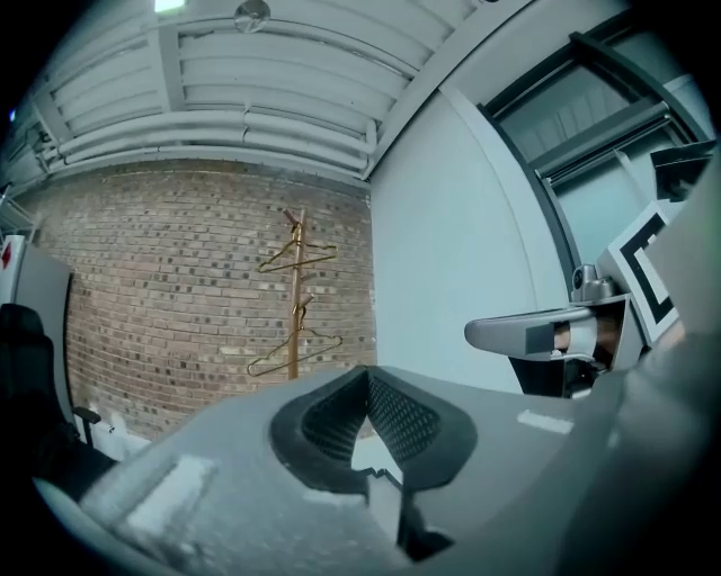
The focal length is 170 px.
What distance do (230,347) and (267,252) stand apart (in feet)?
2.089

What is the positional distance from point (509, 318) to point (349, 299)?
1.134 m

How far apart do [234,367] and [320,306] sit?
659 mm

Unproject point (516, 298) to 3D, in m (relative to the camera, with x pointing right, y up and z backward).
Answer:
(0.504, -0.043, -0.444)

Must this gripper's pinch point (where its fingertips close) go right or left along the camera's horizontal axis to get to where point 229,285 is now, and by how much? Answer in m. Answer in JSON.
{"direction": "left", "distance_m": 0.824}

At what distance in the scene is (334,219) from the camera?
4.243 ft

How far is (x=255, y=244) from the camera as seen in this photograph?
997 mm

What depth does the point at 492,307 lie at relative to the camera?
520 millimetres

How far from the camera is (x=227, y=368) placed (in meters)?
0.783

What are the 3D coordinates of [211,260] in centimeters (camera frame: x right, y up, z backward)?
(-95.1, 16.0, -85.2)

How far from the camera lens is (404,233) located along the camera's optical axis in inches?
40.41

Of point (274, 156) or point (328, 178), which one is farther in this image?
point (328, 178)

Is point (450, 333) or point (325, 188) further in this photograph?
point (325, 188)

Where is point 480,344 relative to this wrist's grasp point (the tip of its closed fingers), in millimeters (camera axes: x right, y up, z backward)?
(95, 2, -16)

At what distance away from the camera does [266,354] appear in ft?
2.964

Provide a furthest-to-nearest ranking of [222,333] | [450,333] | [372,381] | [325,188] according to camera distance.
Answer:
[325,188]
[222,333]
[450,333]
[372,381]

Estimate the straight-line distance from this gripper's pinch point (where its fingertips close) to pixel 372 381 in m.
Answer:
0.015

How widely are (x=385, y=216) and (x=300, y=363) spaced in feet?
3.960

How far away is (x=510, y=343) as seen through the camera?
0.100 meters

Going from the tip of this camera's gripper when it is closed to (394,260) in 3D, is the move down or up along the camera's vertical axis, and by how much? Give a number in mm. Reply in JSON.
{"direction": "up", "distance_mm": 222}

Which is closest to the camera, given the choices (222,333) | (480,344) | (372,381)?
(372,381)

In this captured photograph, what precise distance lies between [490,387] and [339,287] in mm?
1025

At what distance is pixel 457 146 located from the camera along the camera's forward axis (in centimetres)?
64.1

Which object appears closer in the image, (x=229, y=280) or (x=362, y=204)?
(x=229, y=280)

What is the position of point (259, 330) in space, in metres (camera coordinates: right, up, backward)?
(-0.622, -0.270, -0.917)

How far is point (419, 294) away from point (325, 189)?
1.154m

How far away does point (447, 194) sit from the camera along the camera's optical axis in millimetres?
723
